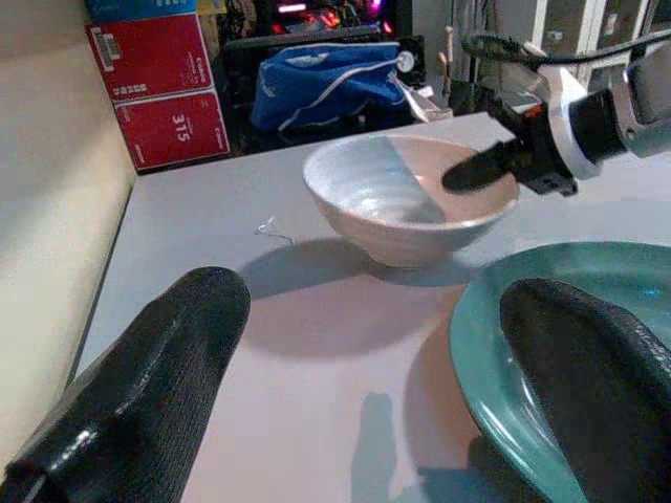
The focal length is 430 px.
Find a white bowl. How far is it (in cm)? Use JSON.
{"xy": [375, 188], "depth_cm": 38.9}
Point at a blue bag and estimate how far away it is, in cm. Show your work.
Location: (320, 83)
Edges: (256, 93), (395, 73)
Apparent span = √((395 − 256)² + (93 − 73)²) = 140 px
Real span ≈ 25.9 cm
Depth = focal length × real span ÷ apparent span = 430 × 25.9 ÷ 140 = 79.5 cm
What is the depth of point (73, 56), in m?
0.508
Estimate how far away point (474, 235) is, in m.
0.294
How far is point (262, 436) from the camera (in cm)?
23.7
